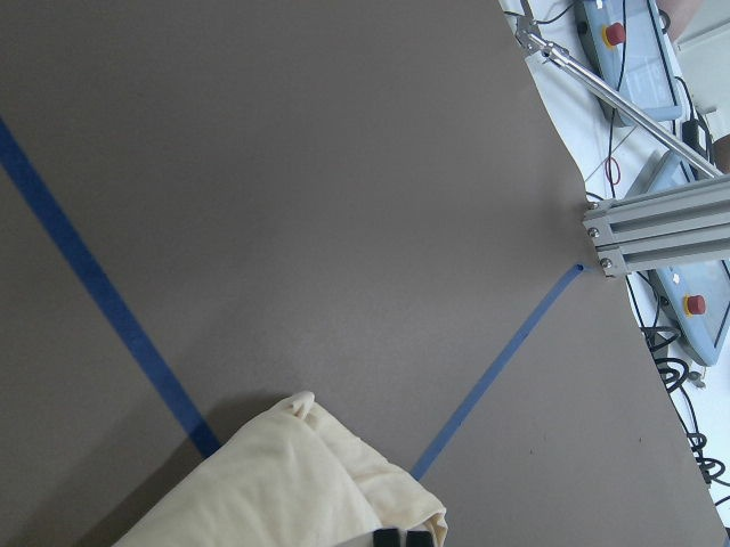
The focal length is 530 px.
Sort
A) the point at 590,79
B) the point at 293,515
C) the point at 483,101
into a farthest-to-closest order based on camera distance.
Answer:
the point at 590,79 → the point at 483,101 → the point at 293,515

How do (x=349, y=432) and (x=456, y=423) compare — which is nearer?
(x=349, y=432)

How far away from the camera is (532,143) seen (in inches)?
17.40

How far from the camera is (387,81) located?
1.135 feet

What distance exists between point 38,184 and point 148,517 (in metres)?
0.143

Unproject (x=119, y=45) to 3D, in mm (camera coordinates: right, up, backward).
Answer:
(-113, 106, -242)

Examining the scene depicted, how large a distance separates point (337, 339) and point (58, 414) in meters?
0.137

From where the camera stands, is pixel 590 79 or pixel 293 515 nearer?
pixel 293 515

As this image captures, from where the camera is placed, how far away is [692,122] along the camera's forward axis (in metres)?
0.913

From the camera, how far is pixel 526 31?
61.0 cm

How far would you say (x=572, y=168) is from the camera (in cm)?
47.4

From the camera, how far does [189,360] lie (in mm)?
242

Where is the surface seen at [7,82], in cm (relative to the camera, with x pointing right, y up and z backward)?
(-14.4, 7.8, -21.2)

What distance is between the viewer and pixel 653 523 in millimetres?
485

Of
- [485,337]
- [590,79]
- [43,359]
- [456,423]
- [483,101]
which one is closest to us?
[43,359]

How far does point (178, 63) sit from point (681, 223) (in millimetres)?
363

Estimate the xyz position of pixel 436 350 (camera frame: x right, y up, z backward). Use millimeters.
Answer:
(45, -48, -341)

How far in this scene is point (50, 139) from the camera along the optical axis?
0.219 metres

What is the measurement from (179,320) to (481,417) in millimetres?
215

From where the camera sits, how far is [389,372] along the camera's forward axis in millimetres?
314

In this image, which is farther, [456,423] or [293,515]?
[456,423]

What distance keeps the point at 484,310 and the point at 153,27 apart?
0.264 m

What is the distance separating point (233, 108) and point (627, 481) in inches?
17.52
